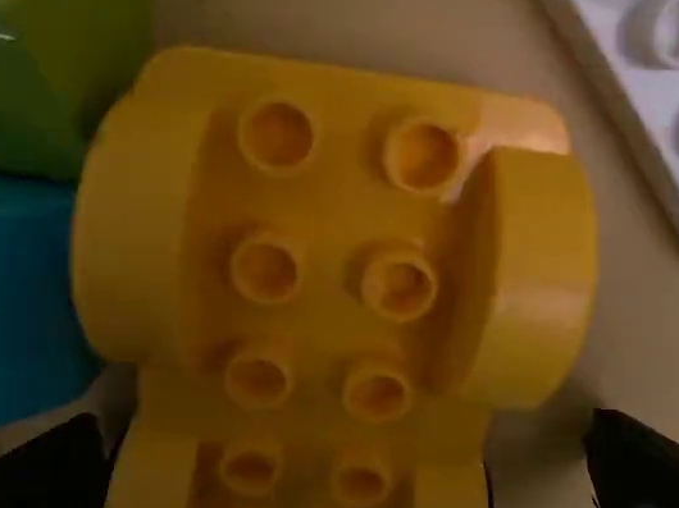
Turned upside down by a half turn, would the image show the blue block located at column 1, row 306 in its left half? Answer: no
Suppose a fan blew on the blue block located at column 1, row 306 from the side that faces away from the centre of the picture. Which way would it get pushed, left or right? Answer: right
